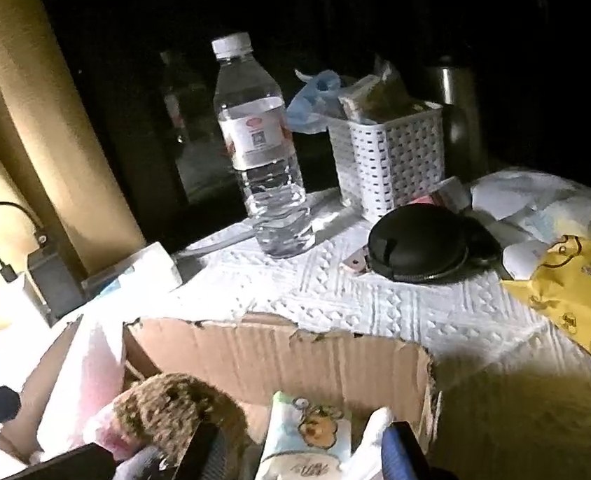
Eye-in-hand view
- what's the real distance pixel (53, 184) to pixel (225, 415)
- ~29.7 centimetres
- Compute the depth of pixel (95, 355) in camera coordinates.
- ~27.4 centimetres
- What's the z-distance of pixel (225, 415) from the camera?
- ~20.8 centimetres
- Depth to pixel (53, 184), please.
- ~37.1 centimetres
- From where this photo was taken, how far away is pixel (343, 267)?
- ~39.7 centimetres
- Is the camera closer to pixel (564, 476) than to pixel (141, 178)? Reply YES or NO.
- YES
